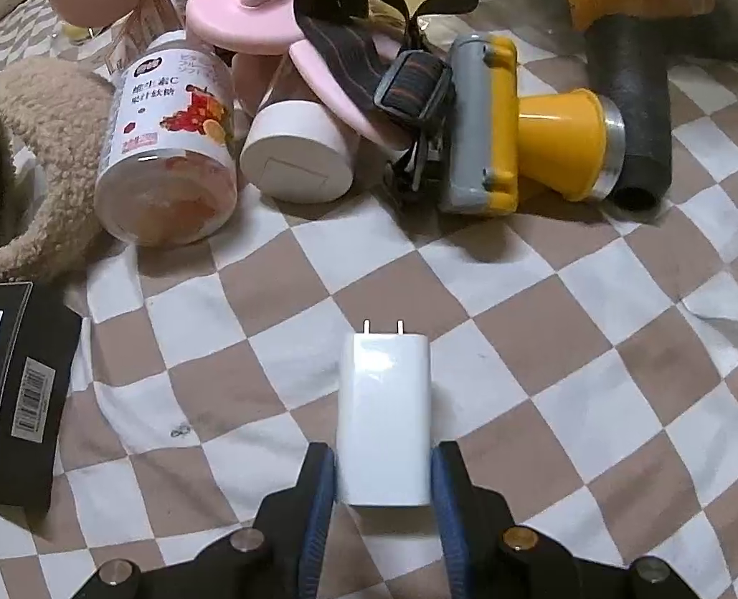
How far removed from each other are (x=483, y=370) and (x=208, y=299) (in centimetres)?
11.9

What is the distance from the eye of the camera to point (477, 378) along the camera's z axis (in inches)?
6.05

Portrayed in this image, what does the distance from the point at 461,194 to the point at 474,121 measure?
0.090ft

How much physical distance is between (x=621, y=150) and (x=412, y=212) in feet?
0.30

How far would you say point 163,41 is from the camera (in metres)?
0.19

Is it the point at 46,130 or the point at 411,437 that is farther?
the point at 46,130

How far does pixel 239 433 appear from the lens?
0.517 ft

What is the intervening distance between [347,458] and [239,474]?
0.07 meters

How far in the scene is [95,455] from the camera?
158 mm

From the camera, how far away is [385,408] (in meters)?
0.11

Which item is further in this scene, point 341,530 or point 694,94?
point 694,94

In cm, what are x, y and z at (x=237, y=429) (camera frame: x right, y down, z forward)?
(-5.1, 4.9, 15.8)

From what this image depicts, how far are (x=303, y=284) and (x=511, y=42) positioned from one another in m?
0.13

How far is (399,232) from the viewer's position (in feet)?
0.60

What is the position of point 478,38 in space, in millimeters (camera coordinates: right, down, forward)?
(40, -99, 141)

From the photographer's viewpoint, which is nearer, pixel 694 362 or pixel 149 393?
pixel 694 362

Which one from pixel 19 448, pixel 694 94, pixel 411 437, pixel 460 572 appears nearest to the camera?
pixel 460 572

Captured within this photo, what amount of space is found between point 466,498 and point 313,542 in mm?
34

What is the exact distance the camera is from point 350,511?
0.460 ft

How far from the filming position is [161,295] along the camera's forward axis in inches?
7.47

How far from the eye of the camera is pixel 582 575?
62 mm

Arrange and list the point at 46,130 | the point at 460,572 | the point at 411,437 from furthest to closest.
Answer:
1. the point at 46,130
2. the point at 411,437
3. the point at 460,572

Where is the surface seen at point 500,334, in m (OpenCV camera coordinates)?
(0.049, 0.013, 0.159)
